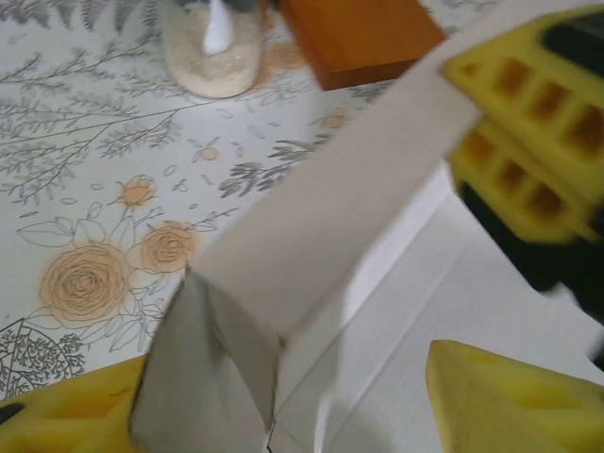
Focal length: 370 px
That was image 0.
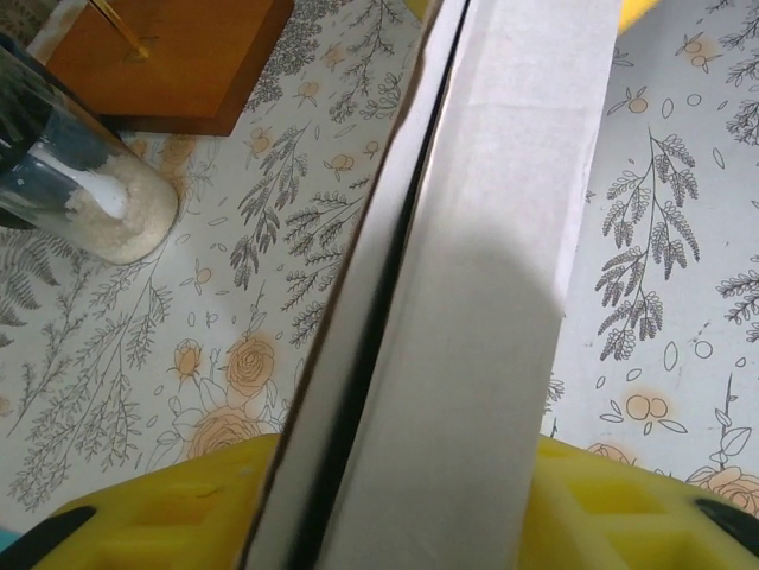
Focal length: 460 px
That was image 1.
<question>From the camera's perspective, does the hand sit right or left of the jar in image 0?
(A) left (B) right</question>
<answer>(B) right</answer>
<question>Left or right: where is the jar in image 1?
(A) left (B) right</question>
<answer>(A) left</answer>
